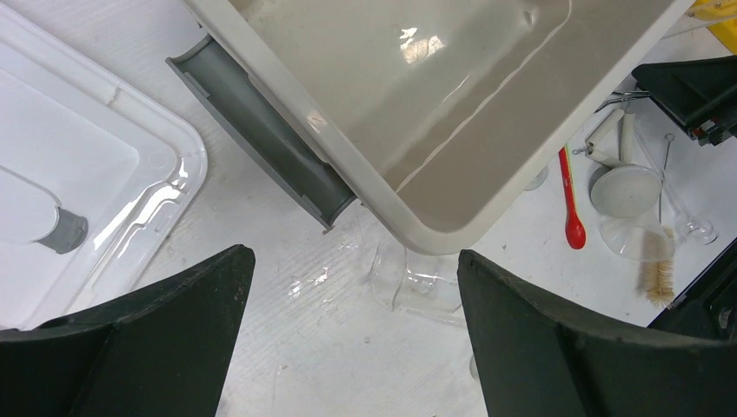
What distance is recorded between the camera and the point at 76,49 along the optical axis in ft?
0.815

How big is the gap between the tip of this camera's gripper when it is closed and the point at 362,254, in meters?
0.186

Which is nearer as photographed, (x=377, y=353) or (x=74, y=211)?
(x=74, y=211)

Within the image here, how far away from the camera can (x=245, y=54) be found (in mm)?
142

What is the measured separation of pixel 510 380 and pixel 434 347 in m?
0.294

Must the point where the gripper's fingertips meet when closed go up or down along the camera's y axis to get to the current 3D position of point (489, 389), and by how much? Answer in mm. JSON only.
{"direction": "down", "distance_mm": 35}

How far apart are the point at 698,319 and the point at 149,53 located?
69.2 cm

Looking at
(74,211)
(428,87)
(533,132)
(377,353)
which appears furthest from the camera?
(377,353)

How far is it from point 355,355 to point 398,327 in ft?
0.158

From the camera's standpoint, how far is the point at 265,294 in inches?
12.23

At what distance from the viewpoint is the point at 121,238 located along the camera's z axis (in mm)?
268

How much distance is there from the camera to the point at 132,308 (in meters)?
0.083

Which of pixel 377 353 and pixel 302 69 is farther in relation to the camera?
pixel 377 353

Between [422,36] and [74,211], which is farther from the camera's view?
[422,36]

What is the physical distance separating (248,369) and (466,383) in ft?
0.726

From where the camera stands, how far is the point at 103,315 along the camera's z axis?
0.078 metres

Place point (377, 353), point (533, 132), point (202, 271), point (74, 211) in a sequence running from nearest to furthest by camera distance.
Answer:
point (202, 271) → point (533, 132) → point (74, 211) → point (377, 353)

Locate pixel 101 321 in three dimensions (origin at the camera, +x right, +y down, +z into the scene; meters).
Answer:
(-0.052, 0.021, 0.073)

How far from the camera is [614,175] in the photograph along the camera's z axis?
1.275 ft

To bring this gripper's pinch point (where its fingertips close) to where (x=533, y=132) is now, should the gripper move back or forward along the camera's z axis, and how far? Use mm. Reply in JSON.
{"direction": "forward", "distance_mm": 59}

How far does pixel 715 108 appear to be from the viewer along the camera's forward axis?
0.340m

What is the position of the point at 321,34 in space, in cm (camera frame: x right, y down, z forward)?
(-3.5, -14.0, 29.2)

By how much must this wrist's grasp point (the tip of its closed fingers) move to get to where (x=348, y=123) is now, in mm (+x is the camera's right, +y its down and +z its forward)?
(-9, -87, 146)

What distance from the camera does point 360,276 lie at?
1.104ft

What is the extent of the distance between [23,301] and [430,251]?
277 millimetres

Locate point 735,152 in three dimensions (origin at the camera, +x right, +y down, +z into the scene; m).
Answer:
(0.487, -0.080, 0.490)

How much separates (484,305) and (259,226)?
0.740ft
